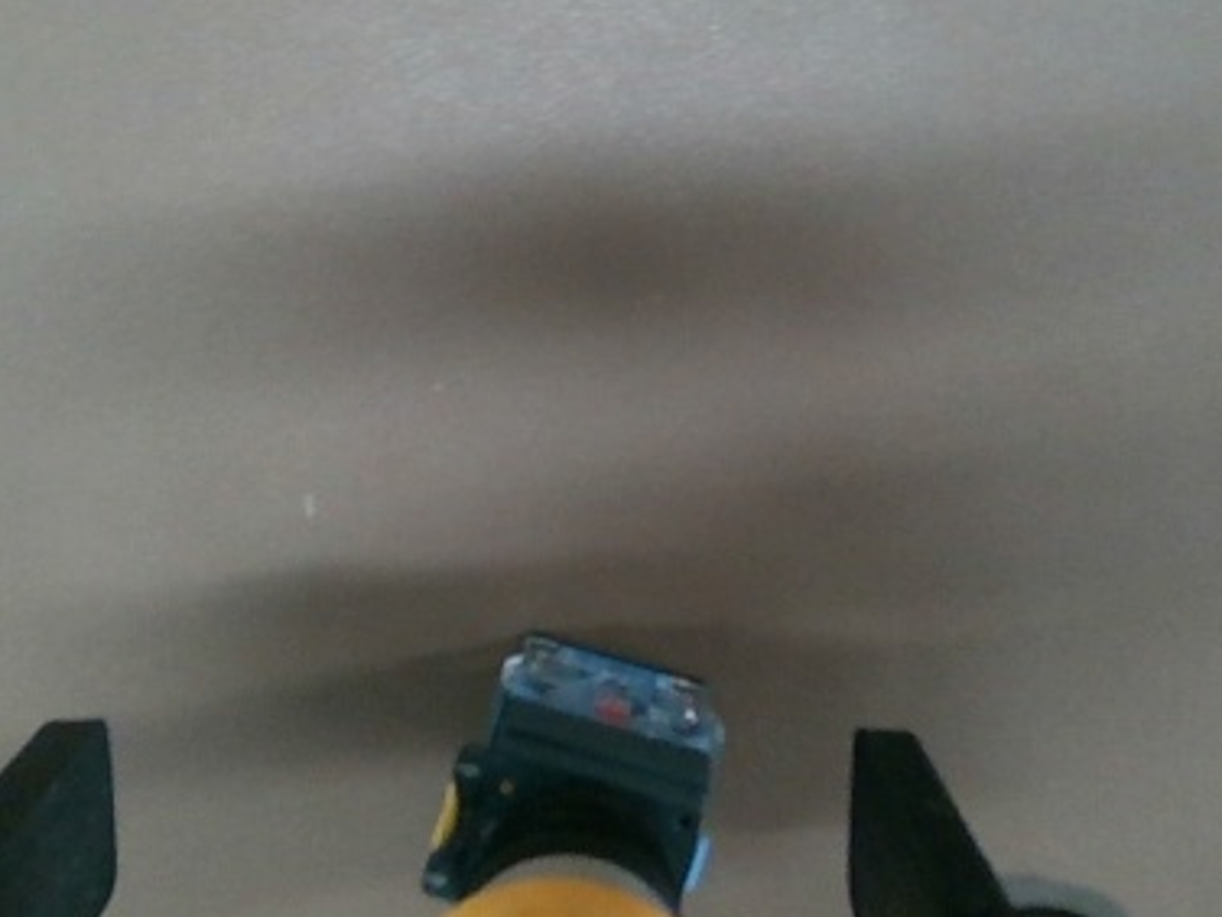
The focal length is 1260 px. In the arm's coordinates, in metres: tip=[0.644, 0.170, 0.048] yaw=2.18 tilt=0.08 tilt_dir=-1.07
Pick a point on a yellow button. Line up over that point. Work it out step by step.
Yellow button: at (570, 902)
Where the gripper would land: (517, 679)
Gap right in the picture ≈ 0.011 m
Gap up in the picture ≈ -0.005 m
Picture right, in the arm's axes = (cos(yaw), sin(yaw)) = (cos(2.18), sin(2.18)) = (-0.572, 0.820)
Picture up, in the arm's axes = (-sin(yaw), cos(yaw)) = (-0.820, -0.572)
Move = gap right · picture right + gap up · picture up = 0.011 · (-0.572, 0.820) + (-0.005) · (-0.820, -0.572) = (-0.002, 0.012) m
Target = tip + move = (0.644, 0.170) + (-0.002, 0.012) = (0.642, 0.182) m
Length of the move = √((-0.002)² + 0.012²) = 0.012 m
Lined up before the move (within 0.02 m)? 0.012 < 0.02, so yes
